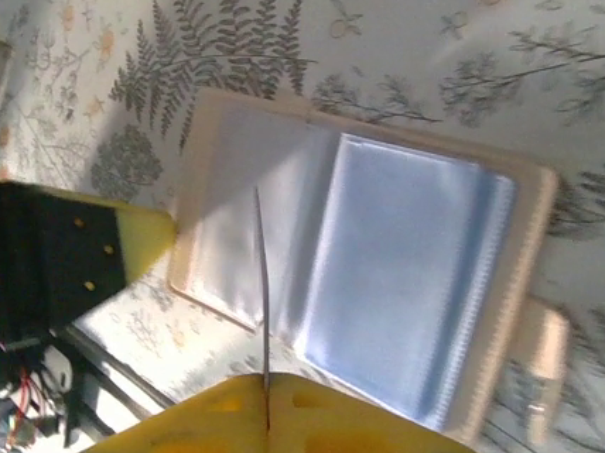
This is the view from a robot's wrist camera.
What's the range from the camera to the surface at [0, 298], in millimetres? approx. 210 mm
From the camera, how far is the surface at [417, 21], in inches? approx. 8.1 in
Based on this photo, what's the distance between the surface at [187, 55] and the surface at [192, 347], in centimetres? approx. 15.7 cm
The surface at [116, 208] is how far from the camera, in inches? approx. 9.1 in
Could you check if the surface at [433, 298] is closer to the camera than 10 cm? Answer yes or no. no
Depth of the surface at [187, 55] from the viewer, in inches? approx. 11.4 in
